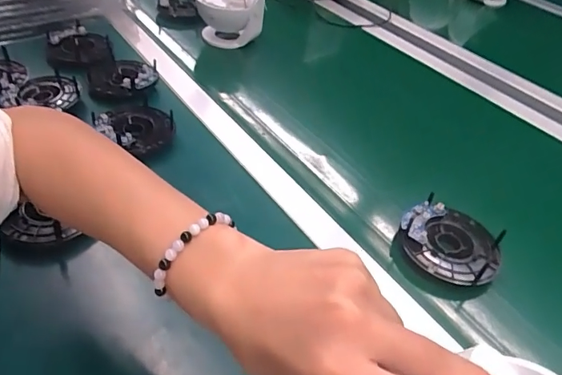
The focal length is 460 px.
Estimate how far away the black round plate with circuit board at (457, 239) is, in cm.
48.7
